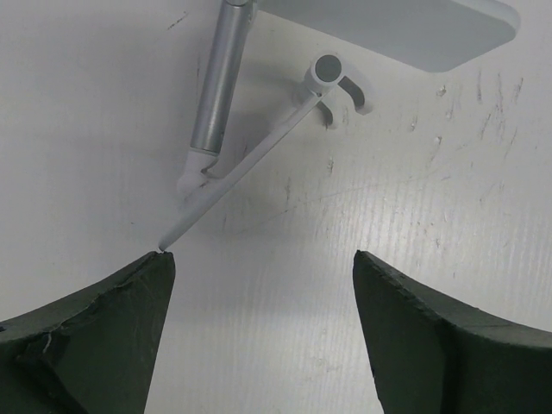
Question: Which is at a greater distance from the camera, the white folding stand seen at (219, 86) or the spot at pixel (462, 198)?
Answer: spot at pixel (462, 198)

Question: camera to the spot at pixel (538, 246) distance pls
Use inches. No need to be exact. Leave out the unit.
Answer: 8

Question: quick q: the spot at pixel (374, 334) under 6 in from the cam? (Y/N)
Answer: Y

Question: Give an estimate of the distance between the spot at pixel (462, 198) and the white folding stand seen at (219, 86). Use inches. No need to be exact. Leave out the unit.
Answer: 5

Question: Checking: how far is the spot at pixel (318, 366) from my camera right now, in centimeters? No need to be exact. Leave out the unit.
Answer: 21

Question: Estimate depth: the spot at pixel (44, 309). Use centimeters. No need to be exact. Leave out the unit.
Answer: 9

